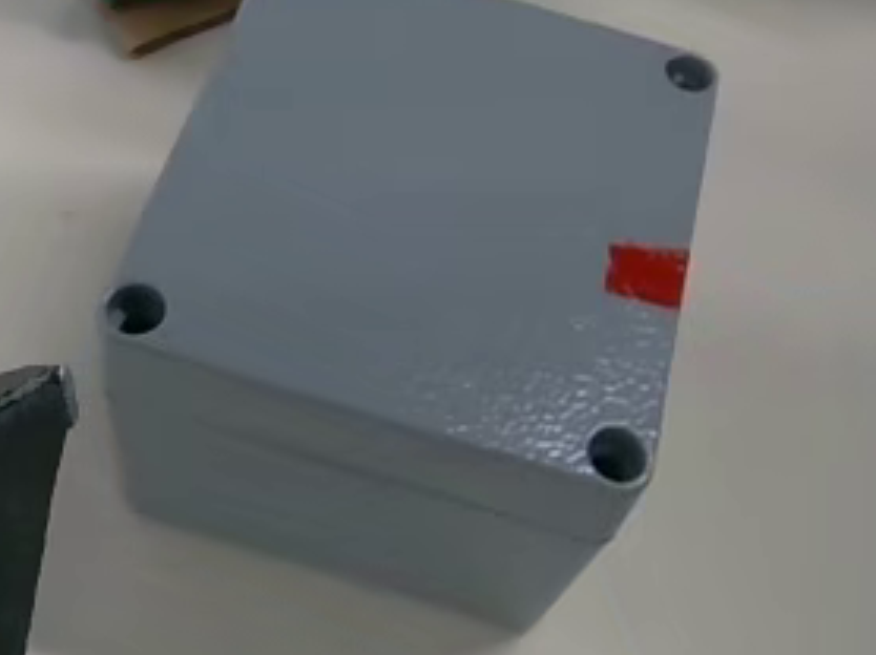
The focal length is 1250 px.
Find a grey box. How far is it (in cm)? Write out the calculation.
Pixel: (392, 341)
Edges: (152, 202), (670, 361)
Size in pixels = √((670 − 152)² + (361 − 202)²) = 542 px
Physical size ≈ 7.1 cm
Distance = focal length × physical size ÷ size in pixels = 1250 × 7.1 ÷ 542 = 16.4 cm
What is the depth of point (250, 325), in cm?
15.6
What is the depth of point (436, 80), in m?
0.182
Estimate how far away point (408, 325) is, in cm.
16.0
